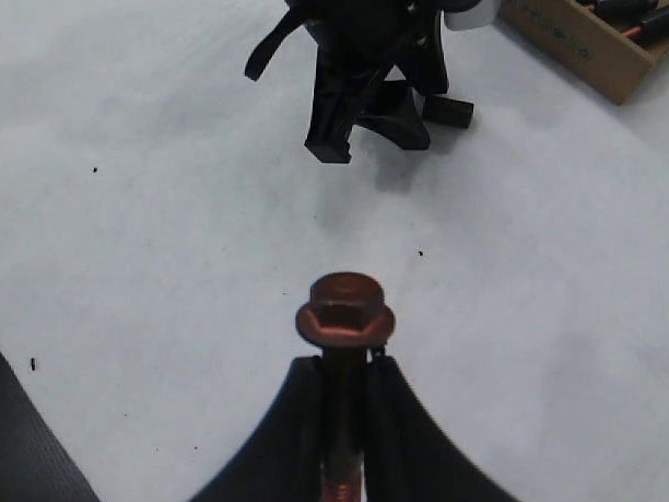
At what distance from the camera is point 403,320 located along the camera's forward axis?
13.74 inches

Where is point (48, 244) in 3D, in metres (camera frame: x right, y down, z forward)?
(-0.197, -0.005, 0.374)

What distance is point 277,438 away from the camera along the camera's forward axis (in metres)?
0.085

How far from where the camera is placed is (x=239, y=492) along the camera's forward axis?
71mm

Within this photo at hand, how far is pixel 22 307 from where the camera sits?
365mm

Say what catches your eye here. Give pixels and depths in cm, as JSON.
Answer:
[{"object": "copper bolt", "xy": [344, 311], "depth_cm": 9.7}]

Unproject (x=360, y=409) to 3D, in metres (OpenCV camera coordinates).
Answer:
(0.005, 0.031, 0.106)

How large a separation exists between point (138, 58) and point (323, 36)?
211 mm

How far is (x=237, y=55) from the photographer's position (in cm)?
40.3

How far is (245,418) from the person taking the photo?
340mm

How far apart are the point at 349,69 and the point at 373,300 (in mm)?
205

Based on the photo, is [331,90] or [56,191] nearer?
[331,90]

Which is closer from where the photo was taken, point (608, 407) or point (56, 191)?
point (608, 407)

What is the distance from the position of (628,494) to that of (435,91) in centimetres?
27.0

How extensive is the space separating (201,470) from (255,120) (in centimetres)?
23.6

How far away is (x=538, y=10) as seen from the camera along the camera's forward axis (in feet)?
1.190

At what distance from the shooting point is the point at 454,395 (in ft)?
1.105
